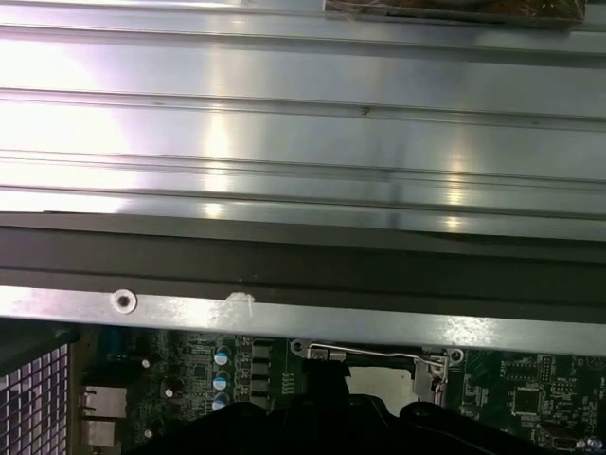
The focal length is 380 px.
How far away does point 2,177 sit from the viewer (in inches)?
9.56

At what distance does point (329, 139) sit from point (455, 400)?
0.183 meters

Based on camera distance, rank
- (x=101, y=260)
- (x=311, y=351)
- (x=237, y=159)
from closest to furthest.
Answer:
(x=101, y=260), (x=311, y=351), (x=237, y=159)

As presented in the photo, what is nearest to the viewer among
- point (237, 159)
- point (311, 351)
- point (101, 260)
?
point (101, 260)

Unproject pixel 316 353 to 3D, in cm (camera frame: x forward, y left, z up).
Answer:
(22.4, -0.8, -7.2)

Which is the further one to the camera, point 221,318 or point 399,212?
point 399,212

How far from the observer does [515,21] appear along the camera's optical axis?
0.772ft

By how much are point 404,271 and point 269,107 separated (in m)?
0.201

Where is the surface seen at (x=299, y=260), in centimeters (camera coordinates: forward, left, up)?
(7.3, 0.1, -0.5)

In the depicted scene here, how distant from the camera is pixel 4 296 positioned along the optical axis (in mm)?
75

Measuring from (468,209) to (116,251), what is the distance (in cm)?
23.4

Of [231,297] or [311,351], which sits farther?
[311,351]

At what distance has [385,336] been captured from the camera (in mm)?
74

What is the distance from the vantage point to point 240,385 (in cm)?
23.0

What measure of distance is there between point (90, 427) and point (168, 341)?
59 mm

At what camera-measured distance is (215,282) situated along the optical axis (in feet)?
0.241

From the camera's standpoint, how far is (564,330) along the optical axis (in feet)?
0.240

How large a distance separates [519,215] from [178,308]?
249mm

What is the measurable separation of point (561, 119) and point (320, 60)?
0.163 m

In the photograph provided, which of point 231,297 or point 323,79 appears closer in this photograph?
point 231,297

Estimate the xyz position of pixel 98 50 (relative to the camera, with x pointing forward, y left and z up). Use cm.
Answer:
(24.2, 13.4, 11.8)

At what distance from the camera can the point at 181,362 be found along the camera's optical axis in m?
0.230

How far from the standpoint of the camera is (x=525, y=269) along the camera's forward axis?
0.072 m
